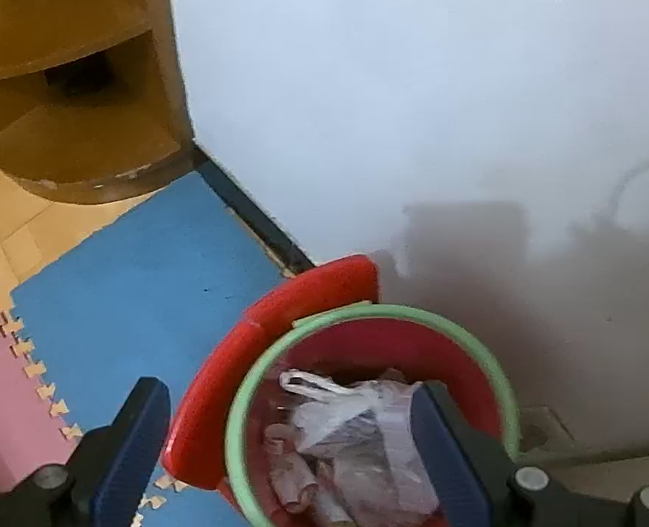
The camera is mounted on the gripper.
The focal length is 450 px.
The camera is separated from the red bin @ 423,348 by 44.8 centimeters.
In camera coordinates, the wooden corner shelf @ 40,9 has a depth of 61.4 centimeters.
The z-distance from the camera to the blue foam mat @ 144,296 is 87.8 centimeters.
